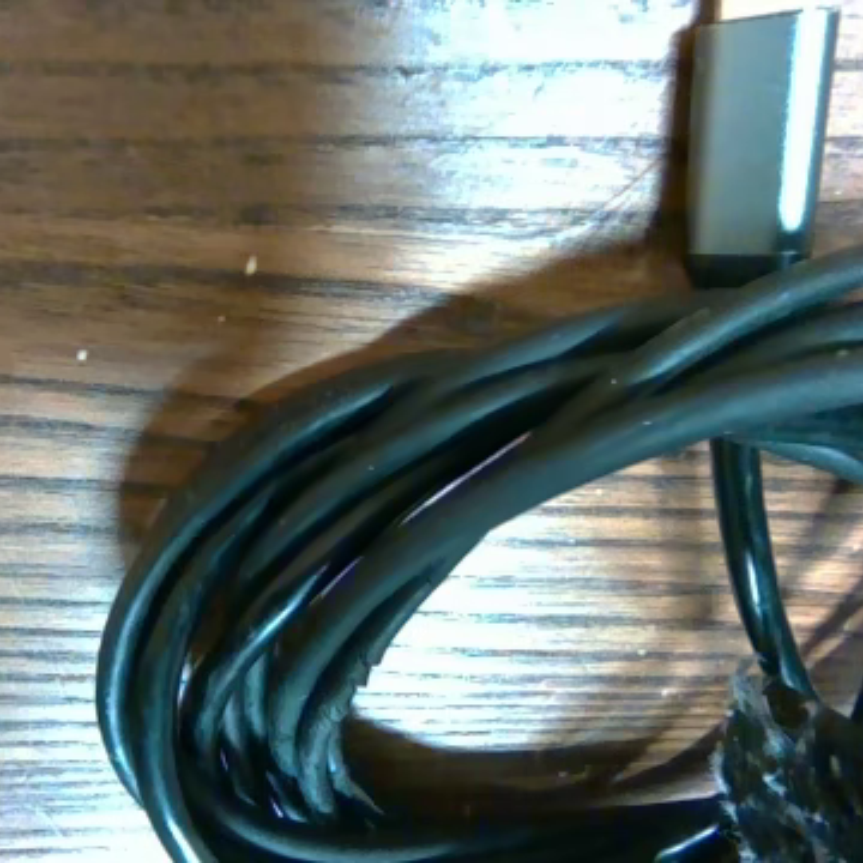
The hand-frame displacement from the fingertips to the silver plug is 1.5 inches to the right, 2.6 inches up and 0.2 inches forward.
